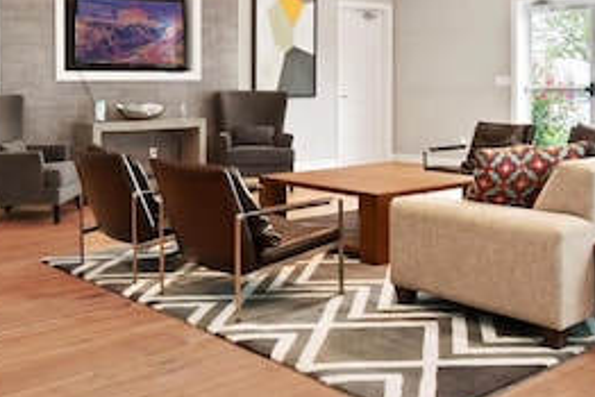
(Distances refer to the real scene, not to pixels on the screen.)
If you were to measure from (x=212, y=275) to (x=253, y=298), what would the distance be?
49 cm

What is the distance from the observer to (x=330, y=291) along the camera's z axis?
14.0ft

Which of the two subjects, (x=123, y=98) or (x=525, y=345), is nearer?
(x=525, y=345)

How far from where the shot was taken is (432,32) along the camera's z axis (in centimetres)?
969

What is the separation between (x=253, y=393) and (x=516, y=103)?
6762 millimetres

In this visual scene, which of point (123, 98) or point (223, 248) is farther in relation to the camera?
point (123, 98)

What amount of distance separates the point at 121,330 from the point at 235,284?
0.64 metres

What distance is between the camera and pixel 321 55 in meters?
9.42

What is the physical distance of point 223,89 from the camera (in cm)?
843

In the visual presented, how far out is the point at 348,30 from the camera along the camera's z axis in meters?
9.73

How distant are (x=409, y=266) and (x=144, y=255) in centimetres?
197

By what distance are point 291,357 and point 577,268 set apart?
1254 millimetres

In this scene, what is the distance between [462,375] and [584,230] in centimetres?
82

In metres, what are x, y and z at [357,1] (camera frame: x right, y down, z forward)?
(0.77, -2.52, 9.71)

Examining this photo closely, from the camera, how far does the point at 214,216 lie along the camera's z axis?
147 inches

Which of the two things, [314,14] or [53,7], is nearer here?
[53,7]

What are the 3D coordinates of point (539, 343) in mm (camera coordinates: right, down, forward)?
(1037, 611, 3442)

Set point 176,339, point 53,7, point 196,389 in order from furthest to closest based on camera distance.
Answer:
point 53,7 > point 176,339 > point 196,389

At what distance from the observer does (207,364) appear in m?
3.25

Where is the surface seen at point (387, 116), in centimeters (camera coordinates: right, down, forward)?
(119, -110, 1031)

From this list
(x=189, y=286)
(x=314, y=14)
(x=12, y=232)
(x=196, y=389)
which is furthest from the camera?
(x=314, y=14)

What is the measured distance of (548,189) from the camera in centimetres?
348

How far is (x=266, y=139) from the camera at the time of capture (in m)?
8.06
